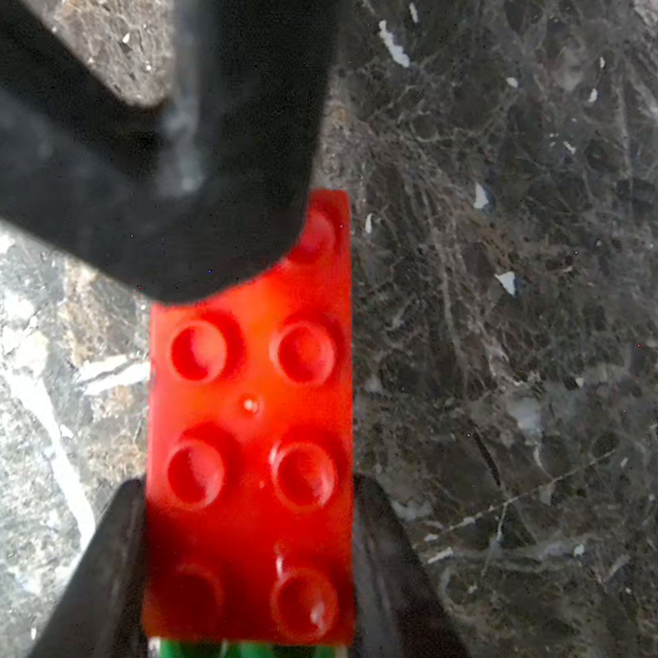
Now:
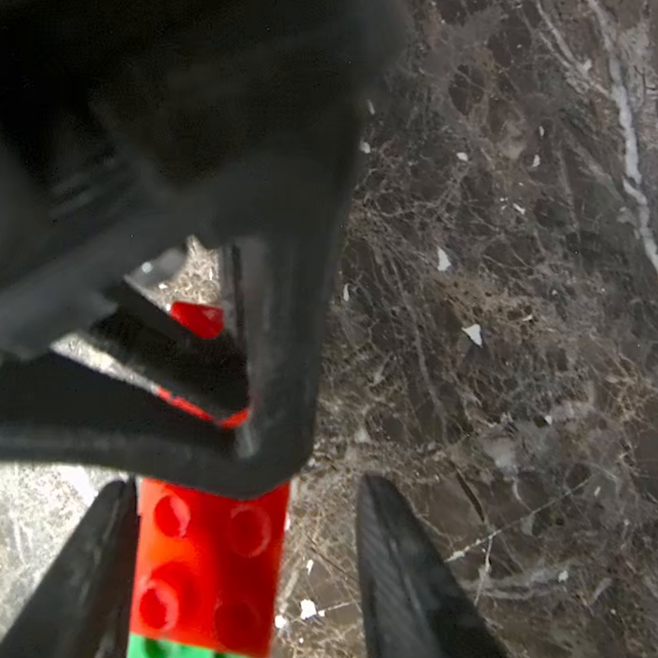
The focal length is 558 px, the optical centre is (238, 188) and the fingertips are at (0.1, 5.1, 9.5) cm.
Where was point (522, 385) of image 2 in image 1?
[554, 342]
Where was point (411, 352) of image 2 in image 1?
[436, 297]
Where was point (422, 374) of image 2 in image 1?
[446, 322]
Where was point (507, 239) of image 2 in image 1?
[553, 179]
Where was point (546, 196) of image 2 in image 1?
[600, 136]
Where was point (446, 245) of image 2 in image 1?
[485, 180]
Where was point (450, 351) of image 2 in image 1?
[479, 299]
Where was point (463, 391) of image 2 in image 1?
[490, 344]
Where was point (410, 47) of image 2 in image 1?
out of view
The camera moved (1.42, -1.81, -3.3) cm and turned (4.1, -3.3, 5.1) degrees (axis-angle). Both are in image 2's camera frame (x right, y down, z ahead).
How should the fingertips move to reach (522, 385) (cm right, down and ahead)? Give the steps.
Same point in image 1: (554, 342)
Lens distortion: small
Corrected for the turn = (554, 342) rotated by (-4.1, 3.3, -5.1) degrees = (621, 360)
Shift in x = 621 − 522 = 99 px
Pixels from centre = 621 − 238 = 383 px
Depth = (focal length × move right − pixels from centre × move ahead) / shift = (558 × 1.42 − 383 × (-3.3)) / 99 = (792.36 − (-1263.9)) / 99 = 2056.26 / 99 = 20.8 cm
Right of the camera ≈ 10.6 cm
Down from the camera ≈ 6.8 cm
From the fingertips = (right, down, depth) − fingertips = (10.6, 6.8, 20.8) − (0.1, 5.1, 9.5) = (10.5, 1.7, 11.3) cm
Is that point where the fingertips would close? no
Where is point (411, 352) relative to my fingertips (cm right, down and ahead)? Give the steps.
Same point in image 1: (436, 297)
Lens distortion: small
Corrected for the turn = (436, 297) rotated by (-4.1, 3.3, -5.1) degrees = (488, 322)
Shift in x = 488 − 411 = 77 px
Pixels from centre = 488 − 238 = 250 px
Depth = (focal length × move right − pixels from centre × move ahead) / shift = (558 × 1.42 − 250 × (-3.3)) / 77 = (792.36 − (-825)) / 77 = 1617.36 / 77 = 21.0 cm
Right of the camera ≈ 6.5 cm
Down from the camera ≈ 5.8 cm
From the fingertips = (right, down, depth) − fingertips = (6.5, 5.8, 21.0) − (0.1, 5.1, 9.5) = (6.4, 0.7, 11.5) cm
Is that point where the fingertips would close? no
